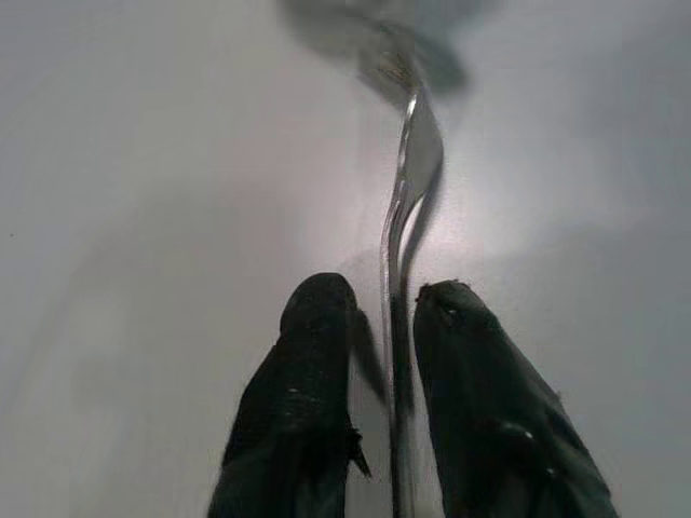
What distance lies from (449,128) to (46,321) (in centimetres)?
13.1

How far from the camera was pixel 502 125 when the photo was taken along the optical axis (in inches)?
4.43

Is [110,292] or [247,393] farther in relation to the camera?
[110,292]

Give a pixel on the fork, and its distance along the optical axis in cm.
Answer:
(408, 183), 11.3 cm

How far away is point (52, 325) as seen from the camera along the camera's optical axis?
132 millimetres

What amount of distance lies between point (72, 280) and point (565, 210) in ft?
0.463

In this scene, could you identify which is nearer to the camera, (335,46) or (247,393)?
(247,393)

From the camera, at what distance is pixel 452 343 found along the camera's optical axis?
0.073 meters

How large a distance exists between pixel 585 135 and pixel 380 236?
0.057m

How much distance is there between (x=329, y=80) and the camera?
0.129m

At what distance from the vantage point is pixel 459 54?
0.394ft

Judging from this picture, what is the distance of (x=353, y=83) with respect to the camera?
0.126 meters

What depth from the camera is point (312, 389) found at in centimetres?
6.5

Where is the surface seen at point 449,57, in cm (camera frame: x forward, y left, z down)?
(12.0, -2.8, -5.6)

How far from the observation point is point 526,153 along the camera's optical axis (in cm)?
11.0

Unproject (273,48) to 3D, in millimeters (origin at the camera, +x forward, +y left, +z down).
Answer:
(139, 24, -68)

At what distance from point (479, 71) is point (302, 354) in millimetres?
92
